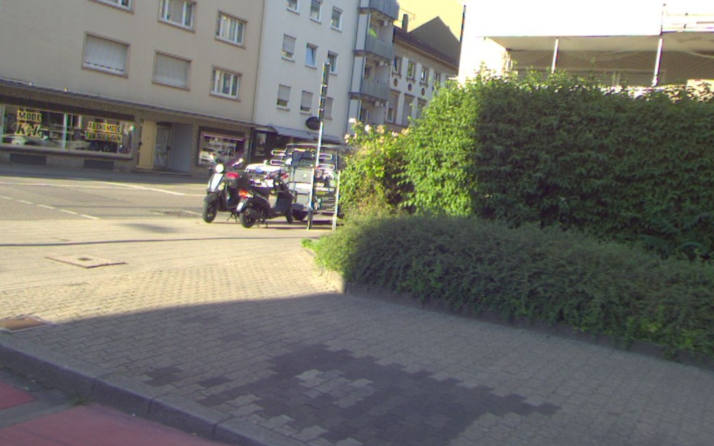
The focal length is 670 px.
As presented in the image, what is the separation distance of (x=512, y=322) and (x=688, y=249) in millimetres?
2903

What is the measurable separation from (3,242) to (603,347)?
7.51 metres

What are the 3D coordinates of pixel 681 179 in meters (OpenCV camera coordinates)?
(3.86, -0.50, 7.80)

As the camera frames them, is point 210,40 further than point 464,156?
Yes

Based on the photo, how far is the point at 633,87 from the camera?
32.6ft

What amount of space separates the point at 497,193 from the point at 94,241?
18.8ft

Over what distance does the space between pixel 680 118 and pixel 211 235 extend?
7376 millimetres

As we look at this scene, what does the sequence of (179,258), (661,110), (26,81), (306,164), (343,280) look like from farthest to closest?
(26,81) → (306,164) → (179,258) → (661,110) → (343,280)

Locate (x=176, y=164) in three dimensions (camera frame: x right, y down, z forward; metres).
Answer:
(-9.17, -2.90, 34.06)

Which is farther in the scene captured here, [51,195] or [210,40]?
[210,40]

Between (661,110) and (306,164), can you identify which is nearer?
(661,110)

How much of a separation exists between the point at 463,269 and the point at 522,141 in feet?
8.65

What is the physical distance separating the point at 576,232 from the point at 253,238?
18.1ft

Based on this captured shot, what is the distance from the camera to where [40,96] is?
26.5 meters

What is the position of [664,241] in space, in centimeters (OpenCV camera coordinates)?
(363, 21, 778)

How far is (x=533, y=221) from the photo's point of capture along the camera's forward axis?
867 cm

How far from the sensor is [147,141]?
1294 inches

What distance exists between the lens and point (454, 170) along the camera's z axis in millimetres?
8955

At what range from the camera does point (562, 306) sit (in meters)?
6.17

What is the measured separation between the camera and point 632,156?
8.12 metres

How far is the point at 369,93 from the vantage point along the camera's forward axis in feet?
145

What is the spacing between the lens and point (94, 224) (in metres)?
11.6

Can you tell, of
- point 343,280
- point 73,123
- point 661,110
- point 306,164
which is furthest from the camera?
point 73,123
